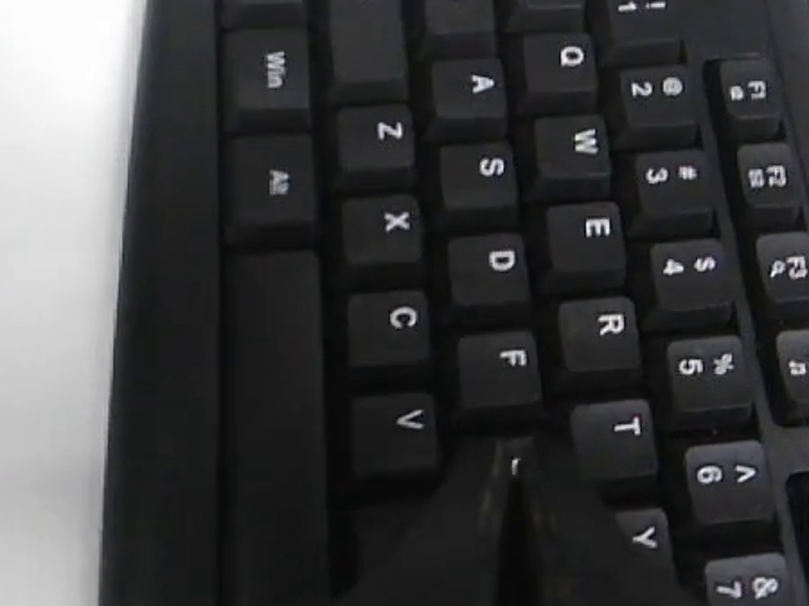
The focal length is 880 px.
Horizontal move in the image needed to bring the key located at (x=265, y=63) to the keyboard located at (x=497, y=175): right.
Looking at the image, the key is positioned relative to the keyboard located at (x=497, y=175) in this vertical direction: up.
